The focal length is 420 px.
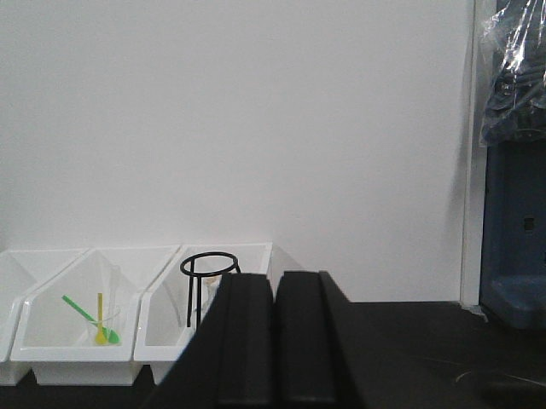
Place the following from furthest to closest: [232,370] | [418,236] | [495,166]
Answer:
[418,236] → [495,166] → [232,370]

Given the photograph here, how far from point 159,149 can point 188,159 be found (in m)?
0.052

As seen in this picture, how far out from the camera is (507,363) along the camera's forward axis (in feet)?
1.815

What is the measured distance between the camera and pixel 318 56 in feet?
2.105

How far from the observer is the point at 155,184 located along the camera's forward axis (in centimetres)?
71.1

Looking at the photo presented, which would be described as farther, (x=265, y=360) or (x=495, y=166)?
(x=495, y=166)

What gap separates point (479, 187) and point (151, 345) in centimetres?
52.9

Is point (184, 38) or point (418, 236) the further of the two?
point (418, 236)

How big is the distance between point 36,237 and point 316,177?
0.501 m

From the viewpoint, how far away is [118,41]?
0.657 metres

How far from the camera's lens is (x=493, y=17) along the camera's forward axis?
579 mm

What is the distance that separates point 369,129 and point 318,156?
3.52 inches

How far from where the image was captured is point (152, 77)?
2.191 ft

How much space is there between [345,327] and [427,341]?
596 millimetres

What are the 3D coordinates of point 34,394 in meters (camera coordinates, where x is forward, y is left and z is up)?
(0.546, 0.302, -0.261)

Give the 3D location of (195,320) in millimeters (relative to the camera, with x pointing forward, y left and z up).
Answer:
(626, 111, -191)

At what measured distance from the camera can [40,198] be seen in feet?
2.401

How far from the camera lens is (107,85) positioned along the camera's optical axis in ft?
2.217

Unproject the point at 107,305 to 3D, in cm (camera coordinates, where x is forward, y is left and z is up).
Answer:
(72.8, 28.0, -19.5)

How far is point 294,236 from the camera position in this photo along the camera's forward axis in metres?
0.714

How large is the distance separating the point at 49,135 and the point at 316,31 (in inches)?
18.22

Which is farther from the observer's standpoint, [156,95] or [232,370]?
[156,95]

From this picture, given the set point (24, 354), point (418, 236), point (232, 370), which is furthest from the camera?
point (418, 236)
